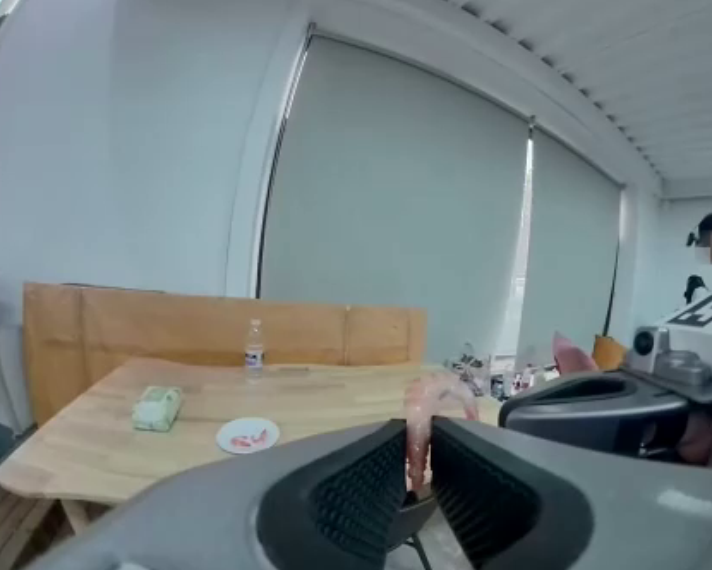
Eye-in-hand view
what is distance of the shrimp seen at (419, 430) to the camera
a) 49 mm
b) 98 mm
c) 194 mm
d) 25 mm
b)
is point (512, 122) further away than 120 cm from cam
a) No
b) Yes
b)
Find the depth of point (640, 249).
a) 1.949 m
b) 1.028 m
a)
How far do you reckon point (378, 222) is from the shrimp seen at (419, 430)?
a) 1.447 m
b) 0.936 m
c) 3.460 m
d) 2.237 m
a)
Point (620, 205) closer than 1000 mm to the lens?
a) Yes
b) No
b)
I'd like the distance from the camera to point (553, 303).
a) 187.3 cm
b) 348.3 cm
a)
